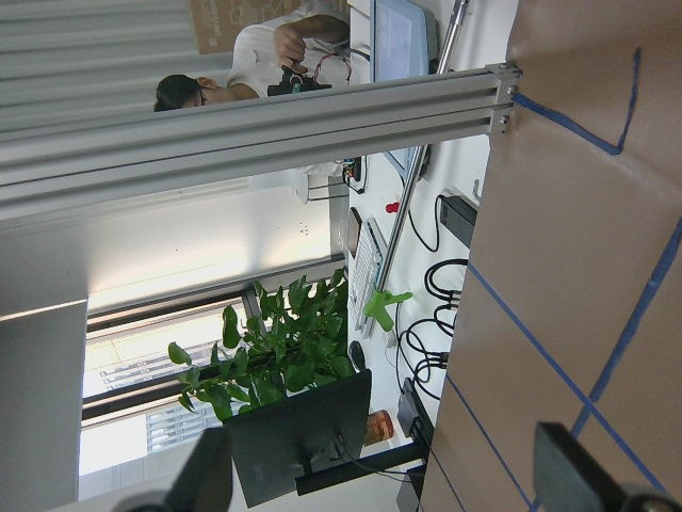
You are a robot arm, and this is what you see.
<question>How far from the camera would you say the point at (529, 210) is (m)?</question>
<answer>0.53 m</answer>
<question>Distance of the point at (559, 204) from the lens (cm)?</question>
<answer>48 cm</answer>
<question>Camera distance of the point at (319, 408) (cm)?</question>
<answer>104 cm</answer>
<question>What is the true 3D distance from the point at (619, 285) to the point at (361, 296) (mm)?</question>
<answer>952 mm</answer>
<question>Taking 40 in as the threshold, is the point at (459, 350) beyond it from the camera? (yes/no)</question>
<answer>no</answer>
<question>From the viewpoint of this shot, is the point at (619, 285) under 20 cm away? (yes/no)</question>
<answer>no</answer>
